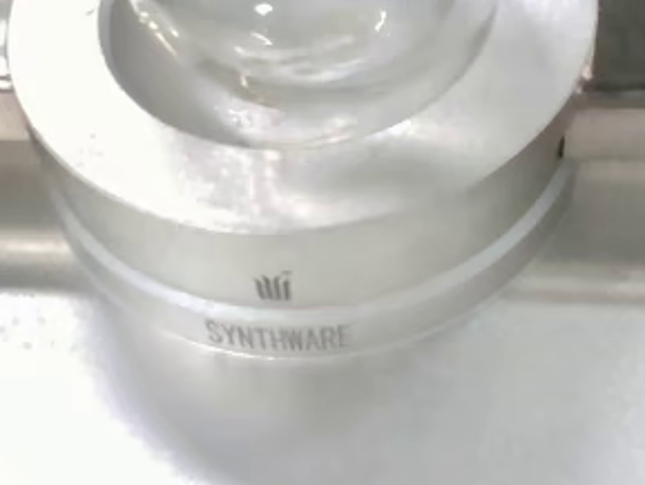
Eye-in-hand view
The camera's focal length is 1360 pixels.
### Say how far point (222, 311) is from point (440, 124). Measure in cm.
3.7 centimeters

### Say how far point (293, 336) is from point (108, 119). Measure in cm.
3.7 centimeters

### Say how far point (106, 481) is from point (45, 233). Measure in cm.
4.1 centimeters

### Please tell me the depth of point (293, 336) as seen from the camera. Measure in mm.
177 millimeters

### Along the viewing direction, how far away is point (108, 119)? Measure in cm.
17.3 centimeters

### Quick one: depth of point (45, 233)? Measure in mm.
195 millimeters

